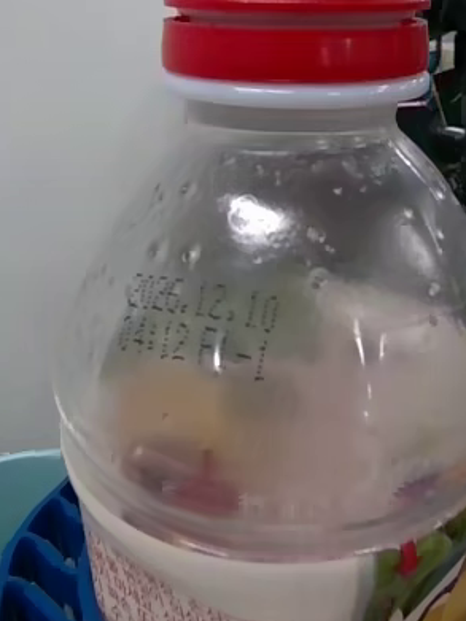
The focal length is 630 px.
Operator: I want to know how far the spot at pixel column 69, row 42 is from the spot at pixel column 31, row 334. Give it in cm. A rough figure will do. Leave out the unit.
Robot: 73
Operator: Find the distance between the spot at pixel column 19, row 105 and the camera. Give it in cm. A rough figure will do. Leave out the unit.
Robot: 144
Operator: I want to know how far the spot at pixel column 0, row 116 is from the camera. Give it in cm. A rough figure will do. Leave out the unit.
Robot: 141
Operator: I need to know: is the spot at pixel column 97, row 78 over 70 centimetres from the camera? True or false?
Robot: true
